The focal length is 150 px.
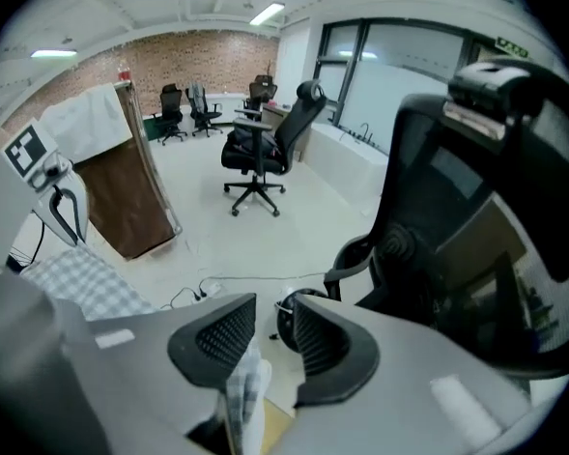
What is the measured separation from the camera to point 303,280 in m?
1.007

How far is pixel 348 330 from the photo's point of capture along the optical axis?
55 millimetres

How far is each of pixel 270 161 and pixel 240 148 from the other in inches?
10.47

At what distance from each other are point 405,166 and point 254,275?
0.968 metres

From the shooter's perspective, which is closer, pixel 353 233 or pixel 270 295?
pixel 270 295

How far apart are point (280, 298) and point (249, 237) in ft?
1.751

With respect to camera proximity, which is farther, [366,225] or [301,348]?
[366,225]

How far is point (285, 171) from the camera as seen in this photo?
1143 mm

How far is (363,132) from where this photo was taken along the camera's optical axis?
1925 millimetres

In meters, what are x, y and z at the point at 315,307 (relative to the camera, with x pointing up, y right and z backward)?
(-0.048, 0.019, -0.081)

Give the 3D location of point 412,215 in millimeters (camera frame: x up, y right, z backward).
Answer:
(25, 296, -281)

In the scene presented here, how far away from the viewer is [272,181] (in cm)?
173.9

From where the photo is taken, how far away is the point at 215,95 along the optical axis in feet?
7.879

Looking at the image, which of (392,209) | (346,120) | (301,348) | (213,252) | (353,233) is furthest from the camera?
(346,120)

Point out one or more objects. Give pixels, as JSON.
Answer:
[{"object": "pillow", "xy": [277, 429]}]

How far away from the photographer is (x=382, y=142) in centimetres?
174.0

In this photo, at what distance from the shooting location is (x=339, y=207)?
1637 millimetres

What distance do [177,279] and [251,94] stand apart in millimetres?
2998
